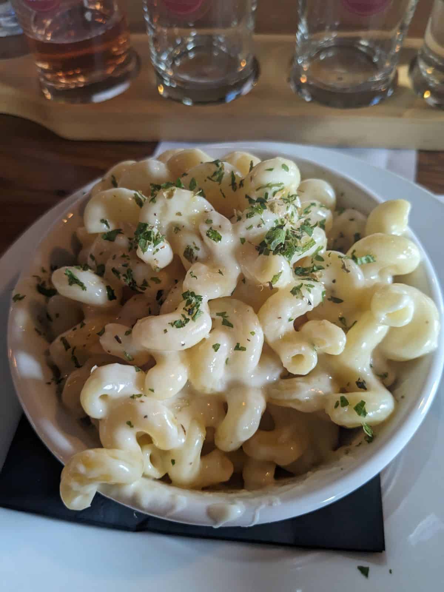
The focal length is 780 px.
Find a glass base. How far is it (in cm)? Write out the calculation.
Position in the image: (342, 78)
Edge pixels: (290, 74), (396, 81)
Size in pixels = sqrt((396 - 290)^2 + (81 - 74)^2) = 106 px
Actual size: about 4.9 cm
Depth = focal length * actual size / size in pixels = 780 * 4.9 / 106 = 36.1 cm
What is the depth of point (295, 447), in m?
0.22
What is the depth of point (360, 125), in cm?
34.4
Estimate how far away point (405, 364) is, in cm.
23.5
